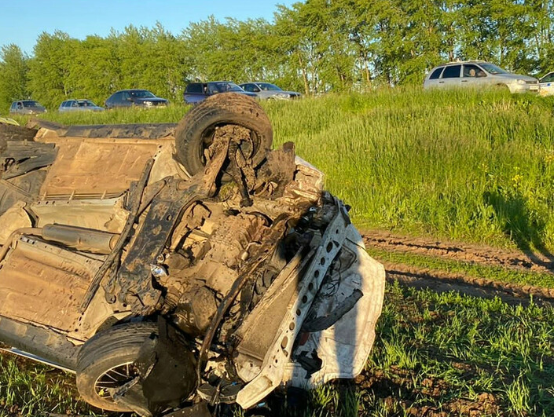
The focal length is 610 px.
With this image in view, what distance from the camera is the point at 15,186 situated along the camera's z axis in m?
6.13

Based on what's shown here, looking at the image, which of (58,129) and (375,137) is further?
(375,137)

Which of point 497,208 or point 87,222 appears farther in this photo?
point 497,208

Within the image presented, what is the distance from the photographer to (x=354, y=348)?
191 inches

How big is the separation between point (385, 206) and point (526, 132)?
3.45 metres

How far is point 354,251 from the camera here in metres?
4.83

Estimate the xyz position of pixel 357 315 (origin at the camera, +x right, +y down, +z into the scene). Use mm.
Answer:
(636, 842, 4874)

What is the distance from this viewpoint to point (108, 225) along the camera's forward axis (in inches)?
196

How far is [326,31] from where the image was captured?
34922 mm

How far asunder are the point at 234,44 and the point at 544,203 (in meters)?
31.0

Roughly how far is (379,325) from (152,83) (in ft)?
122

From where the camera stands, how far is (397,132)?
13989 millimetres

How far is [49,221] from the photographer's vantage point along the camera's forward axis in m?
5.41

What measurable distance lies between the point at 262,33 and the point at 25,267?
35061 millimetres

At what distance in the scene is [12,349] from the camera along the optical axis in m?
5.13

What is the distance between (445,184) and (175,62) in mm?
31427

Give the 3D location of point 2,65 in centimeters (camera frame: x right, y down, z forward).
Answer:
(-2492, -1300, 5397)

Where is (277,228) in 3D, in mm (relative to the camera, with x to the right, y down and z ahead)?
(3, 141, 4440)

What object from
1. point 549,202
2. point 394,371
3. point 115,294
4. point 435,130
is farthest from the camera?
point 435,130

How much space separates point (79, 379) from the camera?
398 centimetres

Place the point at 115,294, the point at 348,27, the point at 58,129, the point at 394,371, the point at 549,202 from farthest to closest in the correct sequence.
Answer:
1. the point at 348,27
2. the point at 549,202
3. the point at 58,129
4. the point at 394,371
5. the point at 115,294

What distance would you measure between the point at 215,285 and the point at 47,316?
1.52 m
